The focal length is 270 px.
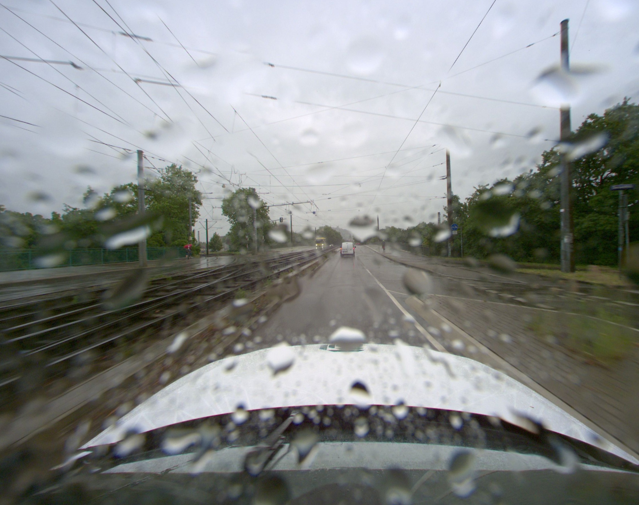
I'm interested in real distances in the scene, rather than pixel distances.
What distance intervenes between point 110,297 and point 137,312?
8.67 feet

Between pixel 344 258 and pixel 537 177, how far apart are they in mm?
19469

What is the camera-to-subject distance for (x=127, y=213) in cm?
2532

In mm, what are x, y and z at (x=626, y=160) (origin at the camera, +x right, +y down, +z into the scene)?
(17119, -5054, 13404)

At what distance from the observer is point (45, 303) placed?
7533 millimetres

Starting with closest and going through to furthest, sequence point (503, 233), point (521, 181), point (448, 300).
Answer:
point (448, 300) < point (503, 233) < point (521, 181)

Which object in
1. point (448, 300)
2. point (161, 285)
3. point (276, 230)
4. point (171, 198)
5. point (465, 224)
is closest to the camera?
point (448, 300)

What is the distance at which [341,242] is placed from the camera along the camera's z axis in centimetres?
3107

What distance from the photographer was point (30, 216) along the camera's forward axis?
62539 mm

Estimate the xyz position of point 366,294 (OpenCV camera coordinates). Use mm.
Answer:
(1487, 1261, 8150)

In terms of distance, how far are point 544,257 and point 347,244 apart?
59.9 feet

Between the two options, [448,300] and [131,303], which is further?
[131,303]

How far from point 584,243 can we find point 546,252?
211 cm

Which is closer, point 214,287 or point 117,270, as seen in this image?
point 214,287

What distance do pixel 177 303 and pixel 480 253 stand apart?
22633 mm

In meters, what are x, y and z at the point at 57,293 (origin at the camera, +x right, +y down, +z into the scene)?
(-8.12, 1.25, 8.94)

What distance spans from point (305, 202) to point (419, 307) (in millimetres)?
31825

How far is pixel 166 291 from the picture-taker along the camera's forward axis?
8895 millimetres

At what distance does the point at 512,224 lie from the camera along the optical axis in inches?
753

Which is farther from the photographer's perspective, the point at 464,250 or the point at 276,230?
the point at 276,230

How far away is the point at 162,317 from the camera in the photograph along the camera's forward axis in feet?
17.6

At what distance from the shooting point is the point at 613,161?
14982 millimetres

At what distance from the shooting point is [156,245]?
1252 inches
